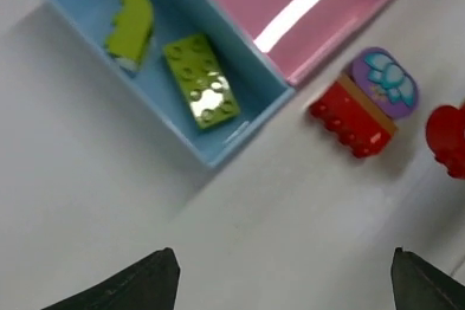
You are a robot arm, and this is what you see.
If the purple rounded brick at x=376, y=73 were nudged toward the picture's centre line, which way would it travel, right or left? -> Left
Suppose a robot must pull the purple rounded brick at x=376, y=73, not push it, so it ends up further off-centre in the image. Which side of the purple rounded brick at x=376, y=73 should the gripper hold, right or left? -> Right
